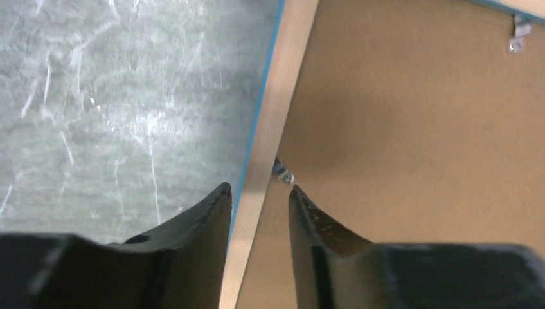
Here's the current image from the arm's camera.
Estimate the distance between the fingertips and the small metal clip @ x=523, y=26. About 162 millimeters.
